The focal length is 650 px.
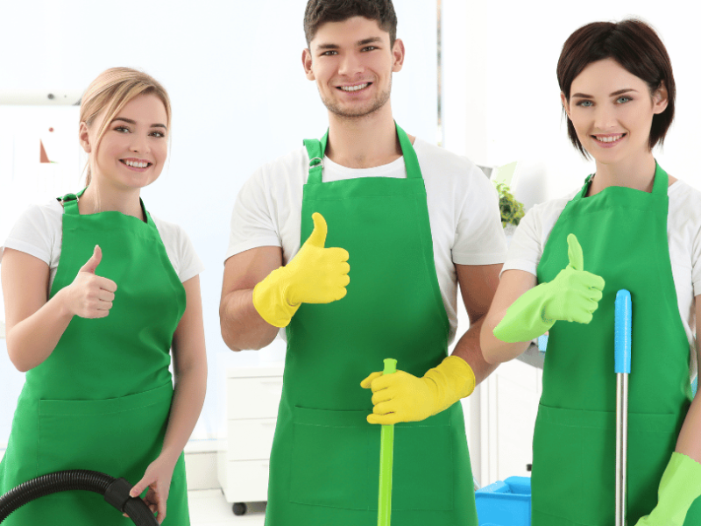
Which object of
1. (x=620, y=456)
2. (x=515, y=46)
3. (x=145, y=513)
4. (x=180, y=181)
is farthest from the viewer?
(x=180, y=181)

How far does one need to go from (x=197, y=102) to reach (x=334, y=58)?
2.85 m

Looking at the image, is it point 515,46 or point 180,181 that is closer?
point 515,46

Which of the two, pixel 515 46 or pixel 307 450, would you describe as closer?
pixel 307 450

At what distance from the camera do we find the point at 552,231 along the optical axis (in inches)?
48.7

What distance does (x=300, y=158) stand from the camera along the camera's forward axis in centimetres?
144

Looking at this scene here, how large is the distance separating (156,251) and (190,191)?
2521 millimetres

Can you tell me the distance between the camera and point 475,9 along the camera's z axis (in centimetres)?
383

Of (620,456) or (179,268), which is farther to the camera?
(179,268)

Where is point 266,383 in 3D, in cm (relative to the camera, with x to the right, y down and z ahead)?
(-45, 65, 353)

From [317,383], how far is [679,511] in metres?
0.68

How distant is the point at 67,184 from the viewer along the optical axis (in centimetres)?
323

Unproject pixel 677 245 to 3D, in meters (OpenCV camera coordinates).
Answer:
(0.57, -0.03, 1.13)

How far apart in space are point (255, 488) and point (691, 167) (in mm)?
2659

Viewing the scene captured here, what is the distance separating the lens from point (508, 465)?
10.1ft

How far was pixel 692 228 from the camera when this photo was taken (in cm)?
112

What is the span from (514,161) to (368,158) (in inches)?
76.5

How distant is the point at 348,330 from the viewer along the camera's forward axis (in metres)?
1.33

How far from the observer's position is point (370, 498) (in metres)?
1.27

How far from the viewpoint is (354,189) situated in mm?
1351

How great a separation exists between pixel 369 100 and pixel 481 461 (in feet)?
8.72

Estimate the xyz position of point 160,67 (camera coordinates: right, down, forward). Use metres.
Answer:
(-1.14, -1.18, 3.92)

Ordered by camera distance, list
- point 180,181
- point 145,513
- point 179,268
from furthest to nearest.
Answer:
point 180,181 > point 179,268 > point 145,513
